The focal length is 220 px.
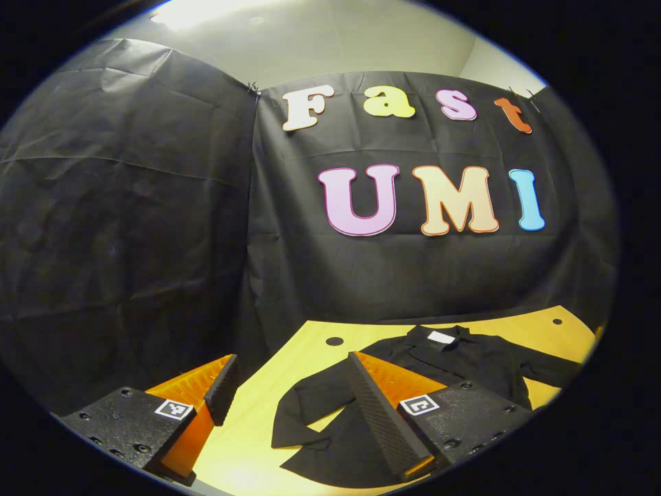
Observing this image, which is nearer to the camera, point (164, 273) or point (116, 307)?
point (116, 307)

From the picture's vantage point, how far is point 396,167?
29.20 inches

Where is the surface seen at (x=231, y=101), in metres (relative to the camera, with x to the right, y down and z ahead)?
(-0.410, -0.773, 0.702)

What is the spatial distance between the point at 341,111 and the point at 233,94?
20.77 inches

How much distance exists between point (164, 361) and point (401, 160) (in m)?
1.083

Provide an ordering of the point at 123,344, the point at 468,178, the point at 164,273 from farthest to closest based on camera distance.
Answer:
the point at 468,178, the point at 164,273, the point at 123,344

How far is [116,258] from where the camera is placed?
0.314 m

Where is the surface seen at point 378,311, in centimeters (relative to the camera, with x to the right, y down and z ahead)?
(18.5, 26.5, 76.8)

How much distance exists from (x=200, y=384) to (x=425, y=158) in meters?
0.910

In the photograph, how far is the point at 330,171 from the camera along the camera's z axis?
80.5 cm

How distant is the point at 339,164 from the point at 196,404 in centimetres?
87.3

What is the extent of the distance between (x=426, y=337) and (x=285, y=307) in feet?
1.968

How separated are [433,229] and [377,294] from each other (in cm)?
33.1

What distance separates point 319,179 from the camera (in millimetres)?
820

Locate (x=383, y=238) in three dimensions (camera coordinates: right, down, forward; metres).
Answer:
(0.191, -0.040, 0.758)

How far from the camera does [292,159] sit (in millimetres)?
849

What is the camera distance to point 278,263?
890 mm

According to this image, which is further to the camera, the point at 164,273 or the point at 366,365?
the point at 164,273

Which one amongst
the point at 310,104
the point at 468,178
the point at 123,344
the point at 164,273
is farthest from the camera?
the point at 310,104

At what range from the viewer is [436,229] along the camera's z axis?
71.4cm

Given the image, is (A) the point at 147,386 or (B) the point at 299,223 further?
(B) the point at 299,223

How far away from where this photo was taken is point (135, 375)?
280mm

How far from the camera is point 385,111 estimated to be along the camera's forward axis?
747 millimetres
